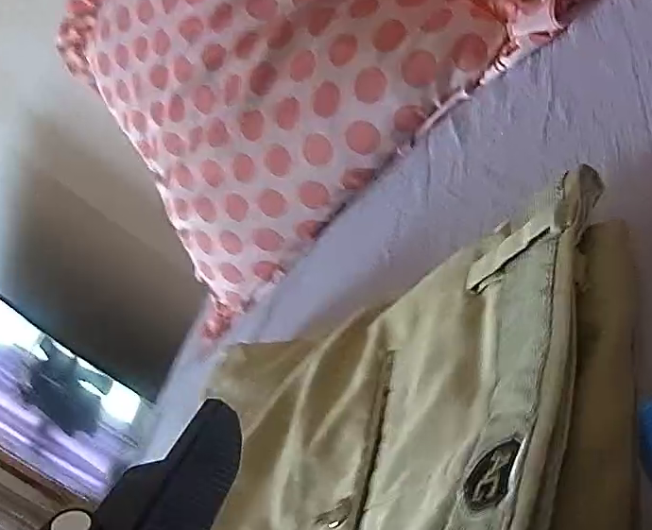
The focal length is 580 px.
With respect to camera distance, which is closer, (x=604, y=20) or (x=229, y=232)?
(x=604, y=20)

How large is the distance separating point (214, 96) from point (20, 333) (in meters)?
0.792

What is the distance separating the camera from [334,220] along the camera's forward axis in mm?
513

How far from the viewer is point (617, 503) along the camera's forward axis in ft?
0.390

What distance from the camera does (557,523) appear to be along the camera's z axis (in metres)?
0.120

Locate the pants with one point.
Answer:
(441, 484)

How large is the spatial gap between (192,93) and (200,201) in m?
0.110

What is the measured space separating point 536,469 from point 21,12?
858mm

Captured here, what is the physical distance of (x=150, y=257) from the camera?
1.013 m

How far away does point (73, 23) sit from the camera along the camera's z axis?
0.685 meters

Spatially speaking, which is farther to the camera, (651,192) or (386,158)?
(386,158)

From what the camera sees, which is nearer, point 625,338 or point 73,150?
point 625,338

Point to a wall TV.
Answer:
(35, 380)

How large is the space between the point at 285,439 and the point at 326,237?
0.856 feet

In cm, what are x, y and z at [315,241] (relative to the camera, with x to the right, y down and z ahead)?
(-1.0, -2.1, 52.9)

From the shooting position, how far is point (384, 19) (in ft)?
1.436

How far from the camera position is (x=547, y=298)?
0.159m

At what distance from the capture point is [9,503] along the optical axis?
114.87 inches

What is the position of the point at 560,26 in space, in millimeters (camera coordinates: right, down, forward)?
(146, -154, 330)
